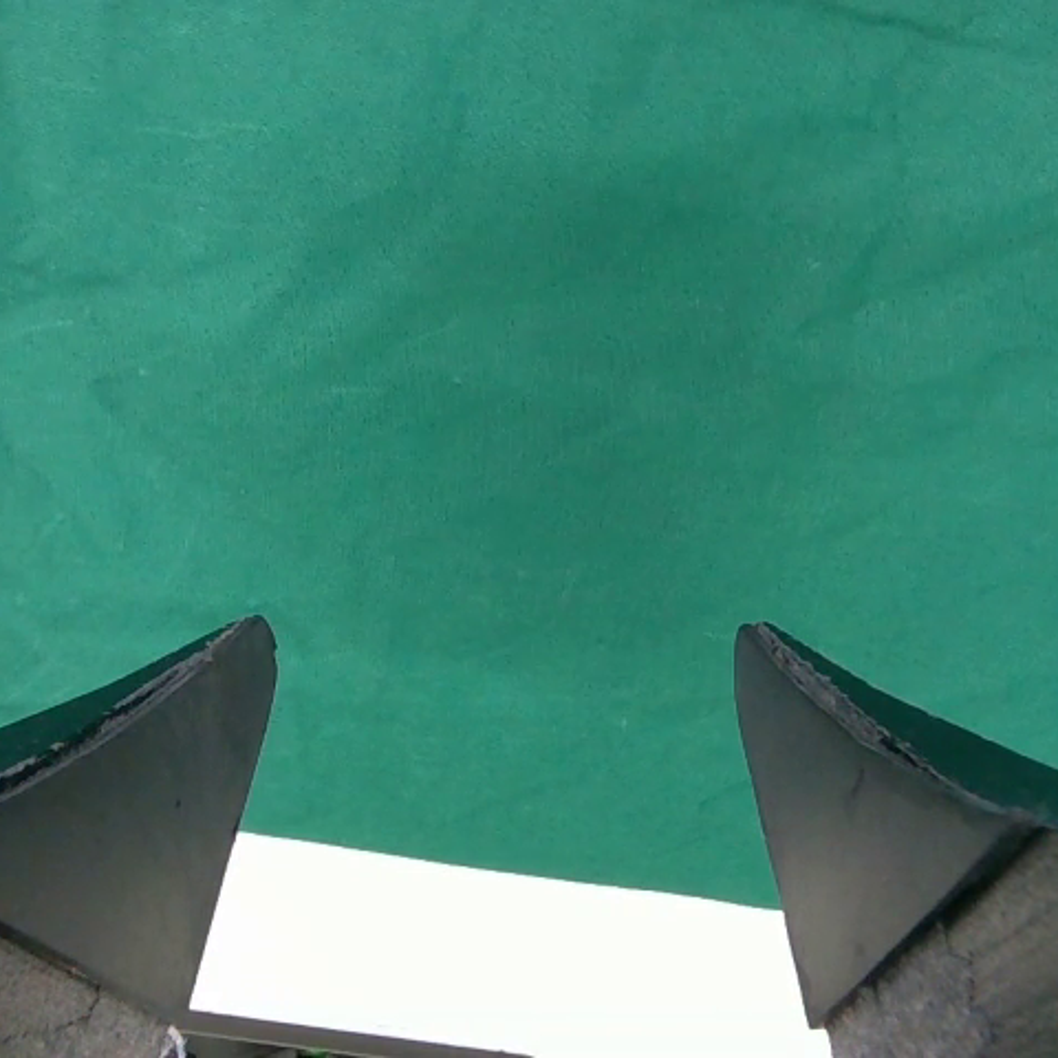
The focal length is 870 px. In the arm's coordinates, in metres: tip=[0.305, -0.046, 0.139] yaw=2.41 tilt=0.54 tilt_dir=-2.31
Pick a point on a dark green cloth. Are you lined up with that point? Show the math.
Dark green cloth: at (523, 347)
Where the gripper would land: (523, 457)
Error right in the picture ≈ 0.000 m
Error up in the picture ≈ 0.033 m
Picture right, in the arm's axes = (cos(yaw), sin(yaw)) = (cos(2.41), sin(2.41)) = (-0.744, 0.668)
Picture up, in the arm's axes = (-sin(yaw), cos(yaw)) = (-0.668, -0.744)
Move = error right × picture right + error up × picture up = 0.000 × (-0.744, 0.668) + 0.033 × (-0.668, -0.744) = (-0.022, -0.025) m
Target = tip + move = (0.305, -0.046) + (-0.022, -0.025) = (0.283, -0.071) m
Length of the move = √((-0.022)² + (-0.025)²) = 0.033 m
Lined up (within 0.02 m)? 0.033 ≥ 0.02, so no
